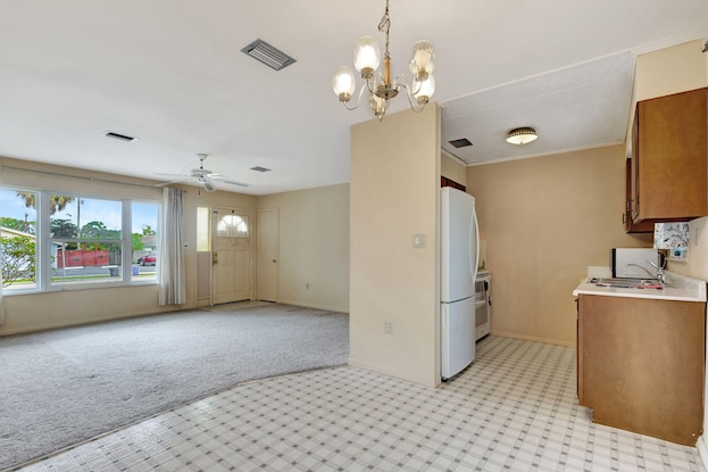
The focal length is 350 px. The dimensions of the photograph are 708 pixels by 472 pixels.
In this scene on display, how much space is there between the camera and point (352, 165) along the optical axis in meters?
3.59

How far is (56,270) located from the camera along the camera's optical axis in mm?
5293

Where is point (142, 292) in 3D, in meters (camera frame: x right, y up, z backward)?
(-3.83, -1.03, -6.23)

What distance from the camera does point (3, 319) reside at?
4727 millimetres

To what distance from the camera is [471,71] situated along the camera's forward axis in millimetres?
2551

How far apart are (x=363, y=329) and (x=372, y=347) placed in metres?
0.19

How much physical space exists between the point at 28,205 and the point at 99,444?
472 cm

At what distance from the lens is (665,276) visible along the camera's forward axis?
3.13 m

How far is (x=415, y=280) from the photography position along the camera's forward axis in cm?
315

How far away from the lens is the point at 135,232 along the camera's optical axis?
20.4ft

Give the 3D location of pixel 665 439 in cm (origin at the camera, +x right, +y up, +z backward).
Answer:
(194, -127, -218)

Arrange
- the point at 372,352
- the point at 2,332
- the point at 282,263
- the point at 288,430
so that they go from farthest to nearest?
the point at 282,263 → the point at 2,332 → the point at 372,352 → the point at 288,430

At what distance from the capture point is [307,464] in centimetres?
192

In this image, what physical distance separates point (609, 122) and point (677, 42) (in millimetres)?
1436

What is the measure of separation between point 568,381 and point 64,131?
5.73m

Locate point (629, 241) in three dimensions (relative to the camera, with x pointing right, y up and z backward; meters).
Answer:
(3.19, -0.07, -4.06)

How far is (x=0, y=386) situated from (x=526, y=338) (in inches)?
221

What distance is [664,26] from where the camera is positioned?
6.68 ft

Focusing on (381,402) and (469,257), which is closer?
(381,402)

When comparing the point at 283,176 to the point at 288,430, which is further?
the point at 283,176

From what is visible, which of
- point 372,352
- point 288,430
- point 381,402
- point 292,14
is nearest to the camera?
point 292,14

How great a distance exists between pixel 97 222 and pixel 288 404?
16.9 feet
